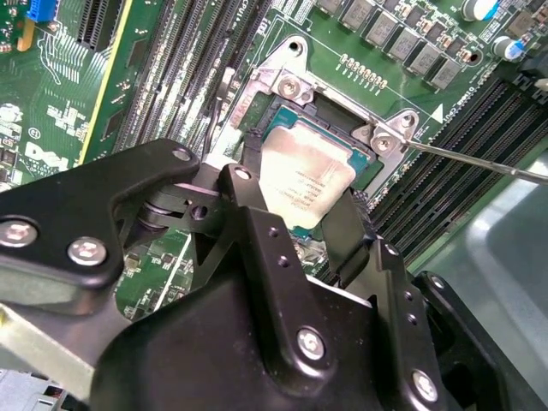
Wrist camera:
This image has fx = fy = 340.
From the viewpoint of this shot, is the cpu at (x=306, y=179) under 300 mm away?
Yes.
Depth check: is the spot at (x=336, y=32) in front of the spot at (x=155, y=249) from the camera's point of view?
Yes.
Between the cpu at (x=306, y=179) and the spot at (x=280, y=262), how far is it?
Around 75 mm.
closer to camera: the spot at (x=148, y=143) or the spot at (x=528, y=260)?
The spot at (x=148, y=143).
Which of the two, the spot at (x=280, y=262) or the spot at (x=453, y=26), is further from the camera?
The spot at (x=453, y=26).
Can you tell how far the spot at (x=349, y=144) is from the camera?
Around 145 mm.
